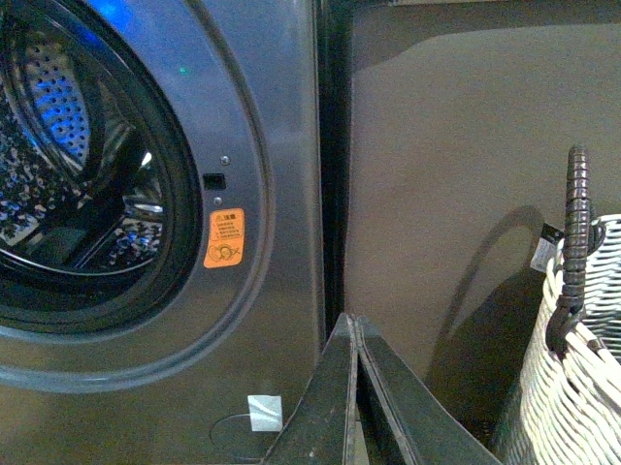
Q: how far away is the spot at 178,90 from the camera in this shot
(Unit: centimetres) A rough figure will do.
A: 29 cm
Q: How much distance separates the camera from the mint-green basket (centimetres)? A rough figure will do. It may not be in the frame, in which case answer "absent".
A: absent
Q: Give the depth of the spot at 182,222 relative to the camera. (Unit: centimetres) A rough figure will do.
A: 35 cm
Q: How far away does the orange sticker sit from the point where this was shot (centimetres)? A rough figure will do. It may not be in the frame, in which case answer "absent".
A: 36 cm
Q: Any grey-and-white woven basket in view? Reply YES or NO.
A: YES
